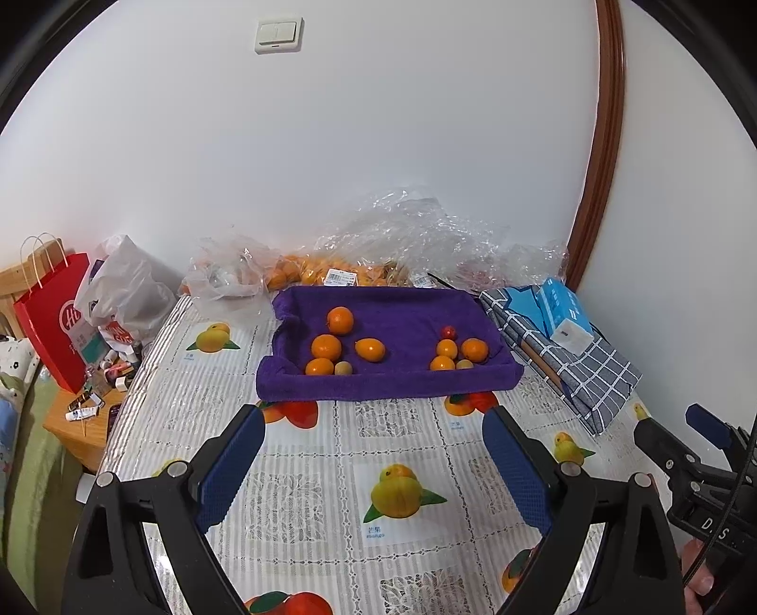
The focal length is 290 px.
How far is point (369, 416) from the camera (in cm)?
34.4
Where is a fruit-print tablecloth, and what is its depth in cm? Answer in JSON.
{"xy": [330, 473], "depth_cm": 27.7}
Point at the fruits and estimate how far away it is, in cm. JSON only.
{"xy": [327, 346], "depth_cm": 38.7}
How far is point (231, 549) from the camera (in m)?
0.187
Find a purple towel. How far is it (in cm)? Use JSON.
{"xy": [402, 322], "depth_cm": 49.5}
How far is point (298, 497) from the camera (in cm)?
24.8
